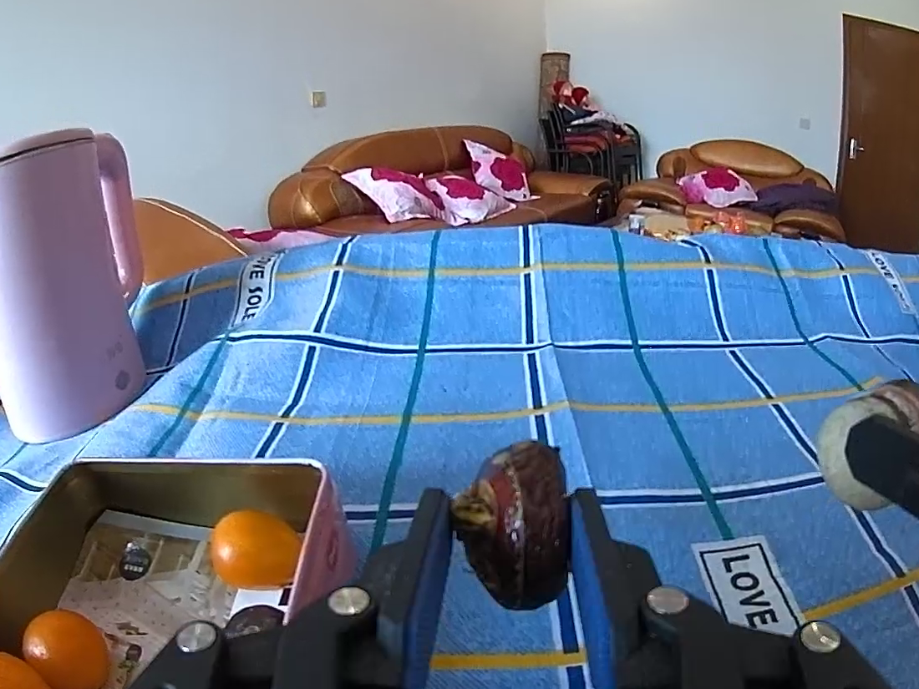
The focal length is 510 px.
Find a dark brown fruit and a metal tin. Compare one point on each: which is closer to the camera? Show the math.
Dark brown fruit: at (520, 527), depth ~ 10.8 cm
Metal tin: at (309, 472), depth ~ 18.6 cm
Comparison: 10.8 < 18.6
Closer to the camera: dark brown fruit
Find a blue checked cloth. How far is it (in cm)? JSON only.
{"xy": [689, 339], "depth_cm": 37.2}
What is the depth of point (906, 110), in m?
2.67
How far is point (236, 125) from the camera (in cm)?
196.3
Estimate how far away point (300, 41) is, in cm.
207.4
